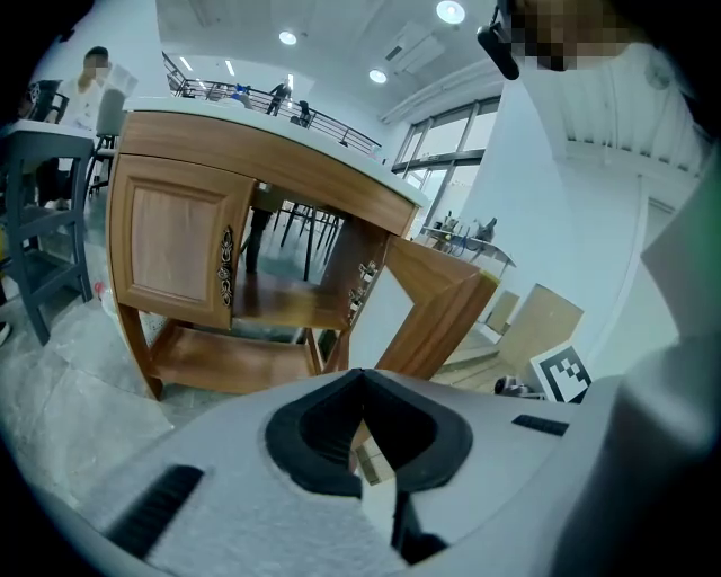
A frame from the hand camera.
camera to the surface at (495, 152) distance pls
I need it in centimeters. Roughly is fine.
182
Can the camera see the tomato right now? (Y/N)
N.
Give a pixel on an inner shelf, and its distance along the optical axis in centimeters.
(281, 301), 41 cm
